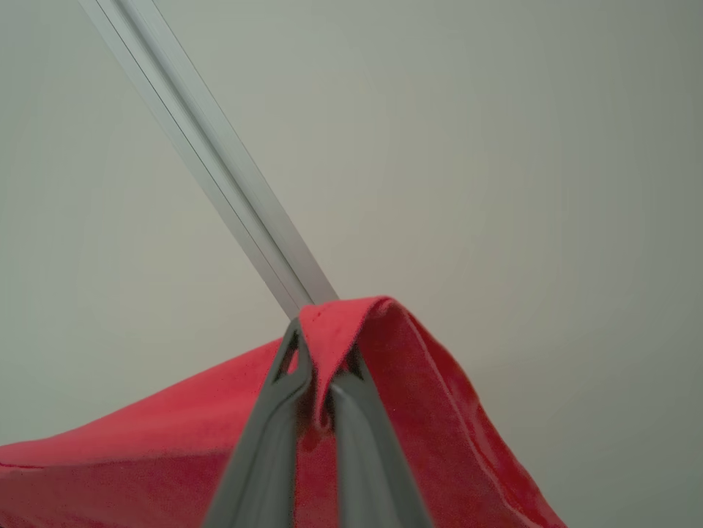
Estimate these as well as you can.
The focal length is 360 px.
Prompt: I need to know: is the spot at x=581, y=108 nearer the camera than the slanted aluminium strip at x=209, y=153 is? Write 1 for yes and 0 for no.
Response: 1

